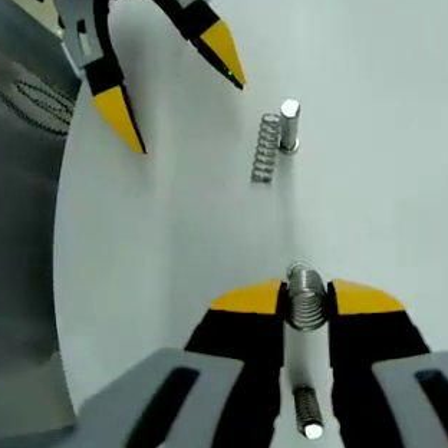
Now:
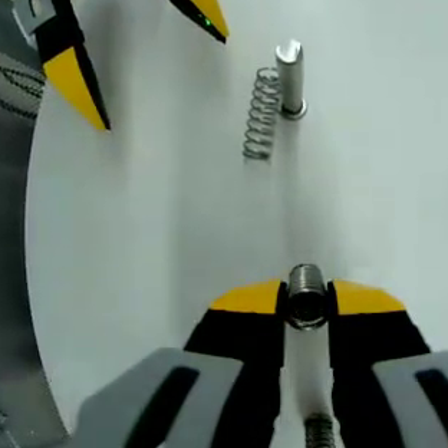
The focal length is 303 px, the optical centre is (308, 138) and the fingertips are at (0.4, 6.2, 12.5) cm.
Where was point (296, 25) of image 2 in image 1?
[294, 65]
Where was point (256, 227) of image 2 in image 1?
[257, 237]
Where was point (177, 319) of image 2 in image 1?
[177, 320]
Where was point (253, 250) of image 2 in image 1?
[253, 256]
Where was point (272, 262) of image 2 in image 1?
[270, 266]
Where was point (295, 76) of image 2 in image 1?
[292, 126]
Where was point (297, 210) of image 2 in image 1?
[291, 223]
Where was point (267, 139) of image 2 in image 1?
[269, 168]
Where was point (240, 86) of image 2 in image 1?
[250, 124]
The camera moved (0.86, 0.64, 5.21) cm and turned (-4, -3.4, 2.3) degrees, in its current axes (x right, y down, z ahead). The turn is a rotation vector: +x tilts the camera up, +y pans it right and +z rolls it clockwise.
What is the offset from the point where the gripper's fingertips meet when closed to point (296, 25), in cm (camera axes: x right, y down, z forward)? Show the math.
Same point in image 1: (294, 65)
Lens distortion: too large to triangulate
Depth by eye ≈ 19.6 cm
Right of the camera ≈ -0.8 cm
Down from the camera ≈ -7.7 cm
From the fingertips = (right, down, depth) - fingertips = (-0.8, -7.7, 19.6) - (0.4, 6.2, 12.5) = (-1.2, -13.9, 7.1) cm
Between the fingers? no
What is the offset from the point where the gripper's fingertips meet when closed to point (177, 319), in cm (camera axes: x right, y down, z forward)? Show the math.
Same point in image 1: (177, 320)
Lens distortion: too large to triangulate
Depth by eye ≈ 13.6 cm
Right of the camera ≈ -7.3 cm
Down from the camera ≈ 10.1 cm
From the fingertips = (right, down, depth) - fingertips = (-7.3, 10.1, 13.6) - (0.4, 6.2, 12.5) = (-7.7, 3.9, 1.1) cm
Between the fingers? no
